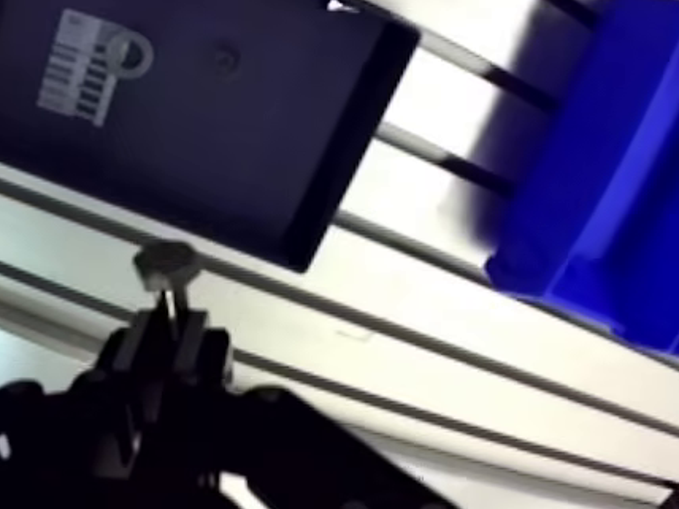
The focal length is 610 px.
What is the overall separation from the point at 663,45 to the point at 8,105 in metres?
0.298

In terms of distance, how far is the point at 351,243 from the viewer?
1.034 feet

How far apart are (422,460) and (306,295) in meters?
0.142

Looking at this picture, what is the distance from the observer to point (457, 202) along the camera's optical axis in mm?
309

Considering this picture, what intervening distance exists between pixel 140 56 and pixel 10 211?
11.5 cm

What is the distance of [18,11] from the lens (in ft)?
0.789

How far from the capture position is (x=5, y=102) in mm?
259

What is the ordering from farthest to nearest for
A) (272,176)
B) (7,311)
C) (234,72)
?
(7,311), (272,176), (234,72)

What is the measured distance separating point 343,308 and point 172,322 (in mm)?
182

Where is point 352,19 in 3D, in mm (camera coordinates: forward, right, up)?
(259, 7, 105)

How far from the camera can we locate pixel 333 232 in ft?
1.023

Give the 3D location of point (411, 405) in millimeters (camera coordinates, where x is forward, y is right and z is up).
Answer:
(367, 45, -92)

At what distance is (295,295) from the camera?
332 millimetres

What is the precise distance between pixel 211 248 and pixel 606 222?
0.218m

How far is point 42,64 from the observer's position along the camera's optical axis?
0.831 ft

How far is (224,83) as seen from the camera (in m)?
0.267

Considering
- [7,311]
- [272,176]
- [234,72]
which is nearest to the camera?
[234,72]

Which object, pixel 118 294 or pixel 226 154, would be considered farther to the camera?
pixel 118 294

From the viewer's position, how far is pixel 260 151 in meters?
0.283

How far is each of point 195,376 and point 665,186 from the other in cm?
28.7

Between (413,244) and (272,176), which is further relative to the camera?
(413,244)

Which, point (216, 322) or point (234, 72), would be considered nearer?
point (234, 72)

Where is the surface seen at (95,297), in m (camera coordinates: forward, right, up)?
(0.318, -0.135, -0.023)
